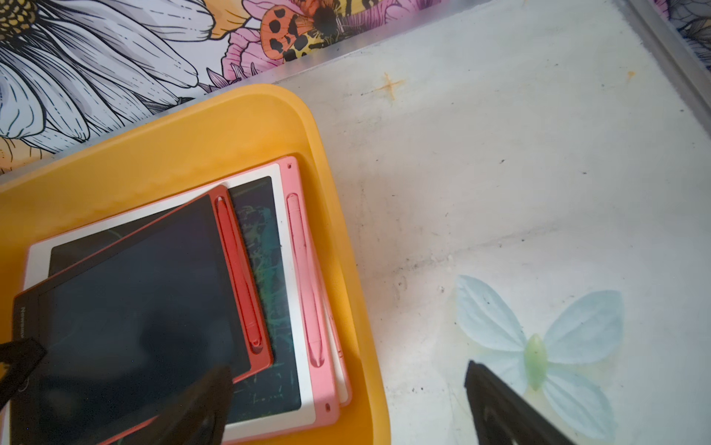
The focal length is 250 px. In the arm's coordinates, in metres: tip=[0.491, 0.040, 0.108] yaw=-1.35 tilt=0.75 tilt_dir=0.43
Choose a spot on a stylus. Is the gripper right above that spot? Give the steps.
Stylus: at (238, 269)
Spot straight below the gripper: (362, 359)
Gap right in the image ≈ -0.106 m
Gap up in the image ≈ 0.049 m
Image right, in the arm's axes = (cos(yaw), sin(yaw)) = (cos(-1.35), sin(-1.35)) = (0.219, -0.976)
Image up, in the arm's axes = (-sin(yaw), cos(yaw)) = (0.976, 0.219)
Move = gap right * image right + gap up * image up = -0.106 * (0.219, -0.976) + 0.049 * (0.976, 0.219) = (0.025, 0.114) m
Target = tip + move = (0.491, 0.040) + (0.025, 0.114) = (0.516, 0.154) m
Length of the move = sqrt(0.025^2 + 0.114^2) = 0.117 m
Lined up (within 0.02 m)? 0.117 >= 0.02, so no
